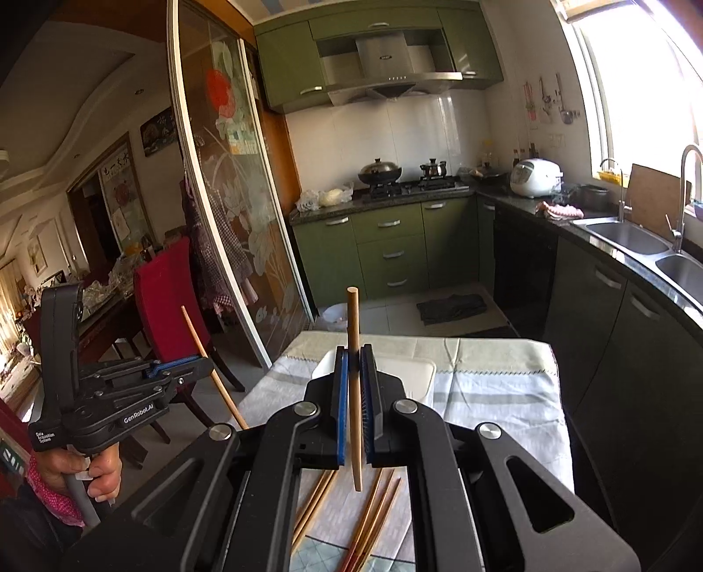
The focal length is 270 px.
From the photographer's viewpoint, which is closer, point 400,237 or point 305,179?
point 400,237

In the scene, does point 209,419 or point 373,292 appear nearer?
point 209,419

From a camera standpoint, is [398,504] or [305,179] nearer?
[398,504]

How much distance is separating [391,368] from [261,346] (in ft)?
3.02

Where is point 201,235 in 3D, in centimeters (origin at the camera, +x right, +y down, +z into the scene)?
(-67.7, -25.2, 109.7)

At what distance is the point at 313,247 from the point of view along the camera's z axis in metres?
1.82

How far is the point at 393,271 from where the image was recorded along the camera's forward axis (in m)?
1.89

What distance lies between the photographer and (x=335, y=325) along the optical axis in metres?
1.66

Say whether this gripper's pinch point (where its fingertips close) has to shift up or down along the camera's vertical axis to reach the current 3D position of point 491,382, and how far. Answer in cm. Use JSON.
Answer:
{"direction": "down", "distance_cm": 12.7}

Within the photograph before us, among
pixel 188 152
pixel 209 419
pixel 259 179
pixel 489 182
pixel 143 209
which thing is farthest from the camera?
pixel 143 209

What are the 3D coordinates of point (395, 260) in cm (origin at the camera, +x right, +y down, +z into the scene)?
(32.0, -20.9, 184.7)

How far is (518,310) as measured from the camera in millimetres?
1283

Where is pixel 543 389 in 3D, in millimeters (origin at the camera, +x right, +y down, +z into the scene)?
(336, 171, 358)

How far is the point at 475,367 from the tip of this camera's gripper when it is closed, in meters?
0.42

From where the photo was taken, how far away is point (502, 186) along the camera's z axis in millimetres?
1524

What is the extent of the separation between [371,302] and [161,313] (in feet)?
4.77

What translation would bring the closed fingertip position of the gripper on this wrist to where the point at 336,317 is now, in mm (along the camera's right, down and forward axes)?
(-86, 137, 1652)

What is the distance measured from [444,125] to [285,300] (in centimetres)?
185.6

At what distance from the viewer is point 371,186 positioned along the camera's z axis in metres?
1.92

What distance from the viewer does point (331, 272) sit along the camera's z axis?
6.271 feet

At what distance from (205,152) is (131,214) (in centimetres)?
242.7

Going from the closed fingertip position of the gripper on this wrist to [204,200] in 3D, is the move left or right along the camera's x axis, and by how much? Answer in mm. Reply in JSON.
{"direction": "left", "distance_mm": 506}

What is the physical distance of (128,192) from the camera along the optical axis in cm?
213.7

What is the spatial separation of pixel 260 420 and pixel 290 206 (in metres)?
1.65

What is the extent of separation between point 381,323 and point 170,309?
1.34 meters

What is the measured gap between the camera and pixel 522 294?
1.21 metres

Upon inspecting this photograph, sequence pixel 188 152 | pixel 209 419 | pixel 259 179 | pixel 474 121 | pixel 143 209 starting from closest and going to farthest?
1. pixel 188 152
2. pixel 209 419
3. pixel 259 179
4. pixel 474 121
5. pixel 143 209
